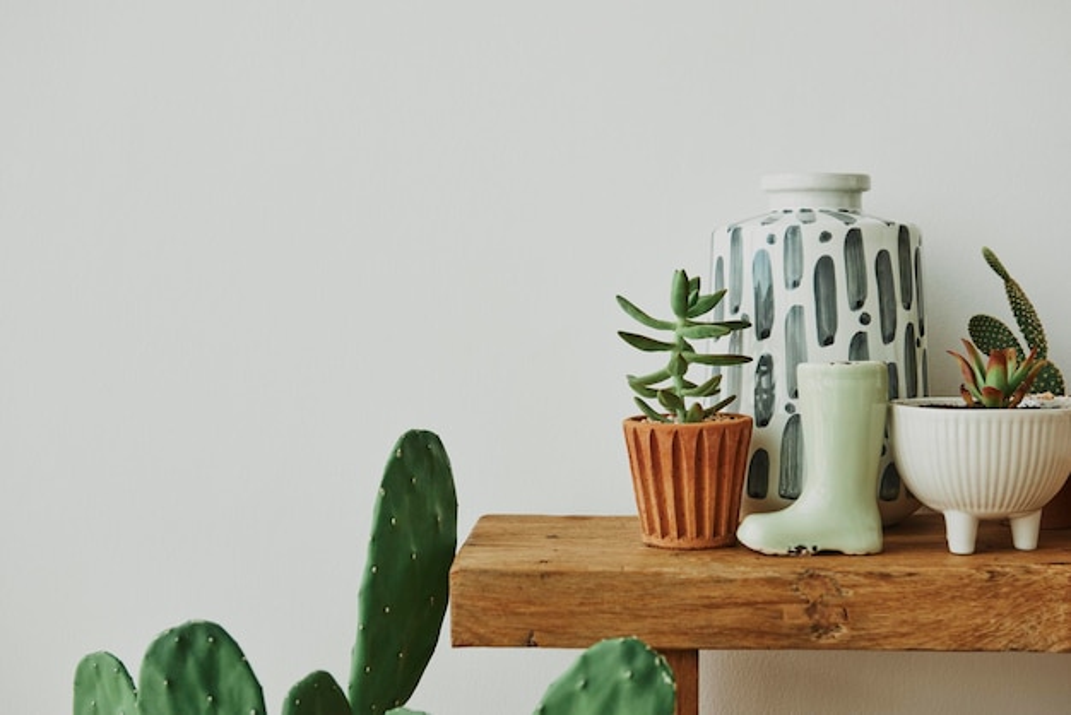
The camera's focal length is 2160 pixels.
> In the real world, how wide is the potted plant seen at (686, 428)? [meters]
0.09 m
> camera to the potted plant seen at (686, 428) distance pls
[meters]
1.43 m
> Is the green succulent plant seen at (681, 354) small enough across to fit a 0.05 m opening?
no
